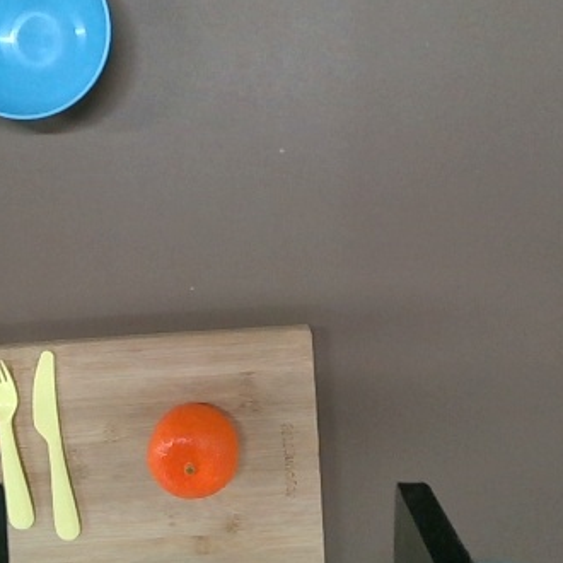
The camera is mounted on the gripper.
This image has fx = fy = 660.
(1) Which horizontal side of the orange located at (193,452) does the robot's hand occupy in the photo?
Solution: Right.
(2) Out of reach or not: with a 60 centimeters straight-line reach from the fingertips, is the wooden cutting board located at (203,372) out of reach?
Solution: Nope.
